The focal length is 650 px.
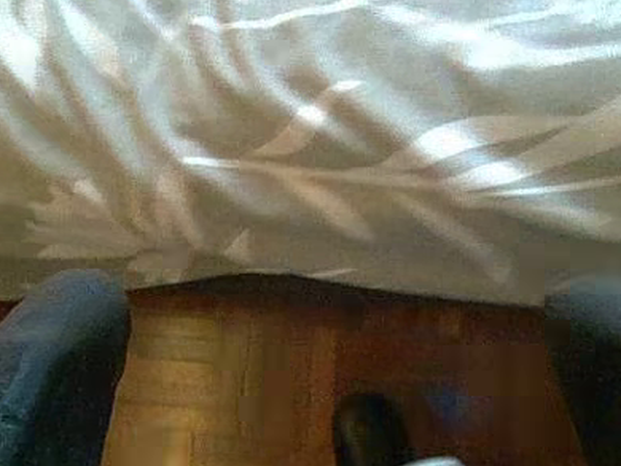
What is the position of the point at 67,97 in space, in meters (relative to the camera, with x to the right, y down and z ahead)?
(-0.112, -0.062, 0.291)

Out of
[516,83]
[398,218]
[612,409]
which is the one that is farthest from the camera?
[398,218]

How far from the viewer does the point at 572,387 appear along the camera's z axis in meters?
0.096

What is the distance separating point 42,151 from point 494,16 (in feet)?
0.696

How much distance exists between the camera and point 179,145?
29.1 cm

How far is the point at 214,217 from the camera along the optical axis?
308 mm

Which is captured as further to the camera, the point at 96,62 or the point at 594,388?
the point at 96,62

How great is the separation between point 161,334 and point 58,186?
43.3 cm

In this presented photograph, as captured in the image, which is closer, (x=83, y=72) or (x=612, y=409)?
(x=612, y=409)

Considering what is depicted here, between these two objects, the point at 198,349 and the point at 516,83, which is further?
the point at 198,349

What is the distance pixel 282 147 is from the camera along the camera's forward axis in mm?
287

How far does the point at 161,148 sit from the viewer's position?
0.961 ft

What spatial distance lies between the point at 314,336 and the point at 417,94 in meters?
0.459

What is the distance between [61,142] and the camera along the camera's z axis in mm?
298

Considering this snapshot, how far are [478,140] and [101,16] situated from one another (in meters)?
0.176

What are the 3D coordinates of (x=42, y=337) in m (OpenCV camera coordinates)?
(-0.032, 0.012, 0.073)

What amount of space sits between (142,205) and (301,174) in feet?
0.265

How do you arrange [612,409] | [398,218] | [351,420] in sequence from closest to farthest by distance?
[612,409] → [398,218] → [351,420]

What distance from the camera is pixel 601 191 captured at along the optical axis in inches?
10.84

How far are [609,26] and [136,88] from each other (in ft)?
0.656

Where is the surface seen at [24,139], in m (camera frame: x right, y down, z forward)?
(-0.137, -0.045, 0.301)

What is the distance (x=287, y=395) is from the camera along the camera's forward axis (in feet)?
2.267

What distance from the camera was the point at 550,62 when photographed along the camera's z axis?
0.864 feet
